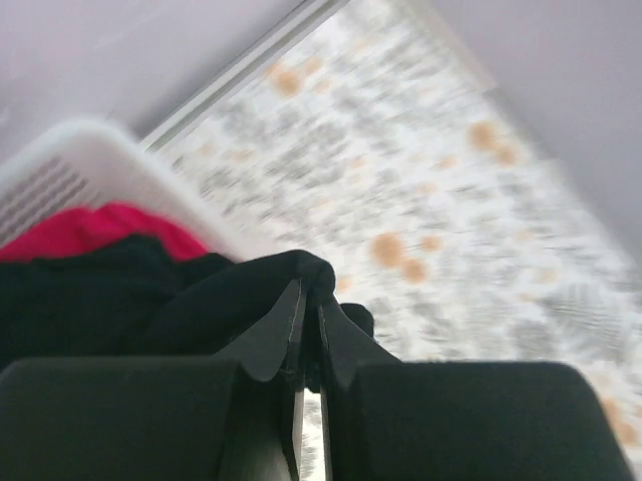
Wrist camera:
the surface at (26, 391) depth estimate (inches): 1.2
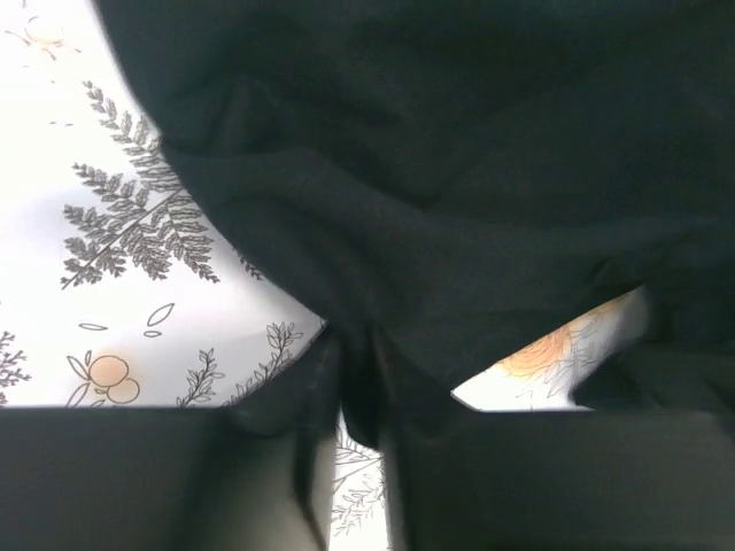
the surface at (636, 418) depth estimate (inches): 1.3
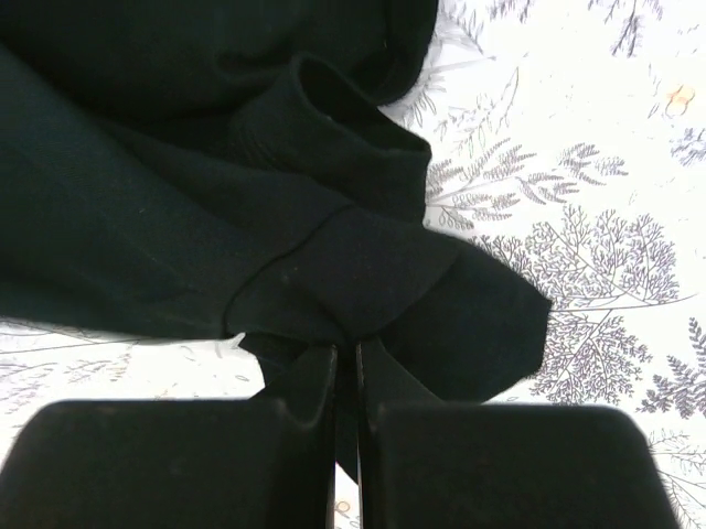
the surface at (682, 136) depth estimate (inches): 7.4
